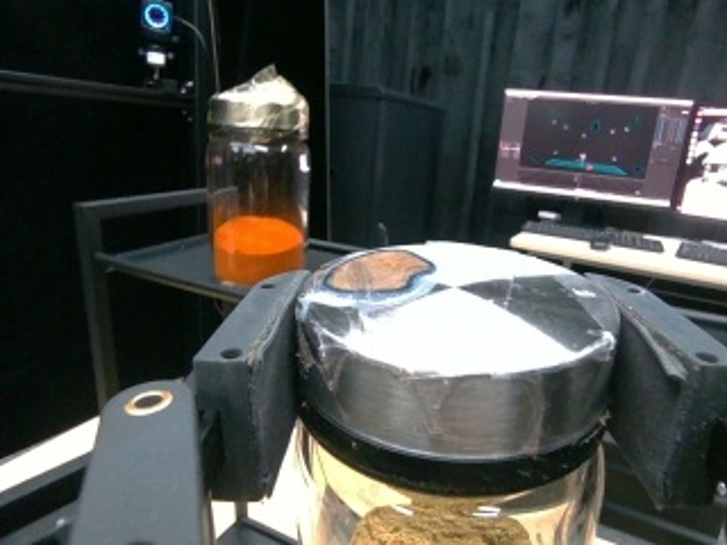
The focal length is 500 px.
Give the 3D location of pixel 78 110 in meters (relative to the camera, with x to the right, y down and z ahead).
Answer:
(-0.698, -0.400, 1.266)

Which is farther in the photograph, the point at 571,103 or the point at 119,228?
the point at 571,103

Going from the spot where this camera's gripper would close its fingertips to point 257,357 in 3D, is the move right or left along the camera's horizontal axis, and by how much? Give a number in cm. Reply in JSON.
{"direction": "left", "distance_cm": 3.3}

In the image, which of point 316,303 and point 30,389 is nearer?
point 316,303

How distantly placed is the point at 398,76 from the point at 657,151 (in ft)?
3.841

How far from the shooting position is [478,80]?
2.114 m

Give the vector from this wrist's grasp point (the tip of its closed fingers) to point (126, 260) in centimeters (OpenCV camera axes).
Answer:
(-16.5, -1.4, 20.8)

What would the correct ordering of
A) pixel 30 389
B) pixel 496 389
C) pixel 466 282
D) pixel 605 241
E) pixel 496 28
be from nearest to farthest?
pixel 496 389, pixel 466 282, pixel 30 389, pixel 605 241, pixel 496 28

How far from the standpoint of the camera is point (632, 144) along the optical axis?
1.717 metres

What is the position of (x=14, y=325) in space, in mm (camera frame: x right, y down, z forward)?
(-829, 127, 1241)

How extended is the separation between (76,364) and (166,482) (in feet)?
5.128

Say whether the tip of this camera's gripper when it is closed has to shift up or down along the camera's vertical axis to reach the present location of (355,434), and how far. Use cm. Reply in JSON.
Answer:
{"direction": "down", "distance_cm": 1.8}

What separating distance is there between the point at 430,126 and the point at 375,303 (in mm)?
2078

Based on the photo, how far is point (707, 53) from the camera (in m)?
1.692

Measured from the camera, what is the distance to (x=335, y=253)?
36.9 cm

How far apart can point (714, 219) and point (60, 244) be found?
1.997m

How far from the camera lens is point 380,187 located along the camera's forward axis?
1671mm

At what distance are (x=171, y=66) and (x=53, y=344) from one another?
0.805m

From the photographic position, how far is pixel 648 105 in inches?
65.89

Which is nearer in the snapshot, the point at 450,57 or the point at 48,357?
the point at 48,357

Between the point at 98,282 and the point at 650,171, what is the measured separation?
187.3 cm

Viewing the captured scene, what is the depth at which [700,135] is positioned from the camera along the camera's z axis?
1.611m

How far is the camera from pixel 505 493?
0.072m

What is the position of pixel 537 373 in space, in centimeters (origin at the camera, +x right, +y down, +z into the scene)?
(2.5, 1.4, 6.8)

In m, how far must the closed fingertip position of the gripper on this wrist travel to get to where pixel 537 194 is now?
1.925

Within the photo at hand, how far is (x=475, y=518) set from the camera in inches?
2.86

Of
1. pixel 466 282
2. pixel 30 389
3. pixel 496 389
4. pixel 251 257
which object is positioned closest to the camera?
pixel 496 389
